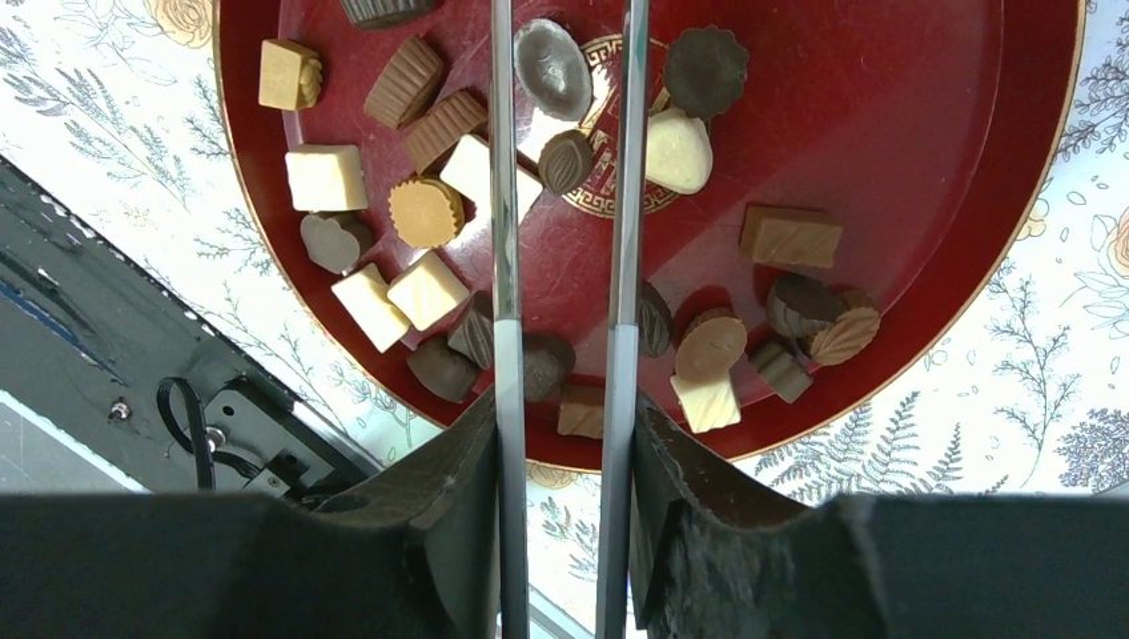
how long the chocolate seen at (445, 372) is (cm)? No need to be exact. Answer: around 3 cm
How much jaw opening does the chocolate seen at (445, 372) require (cm)? No need to be exact. Answer: around 2 cm
Say how far the red plate seen at (891, 125) is from the chocolate seen at (445, 372). (Unit: cm) No need to be exact. Answer: around 21 cm
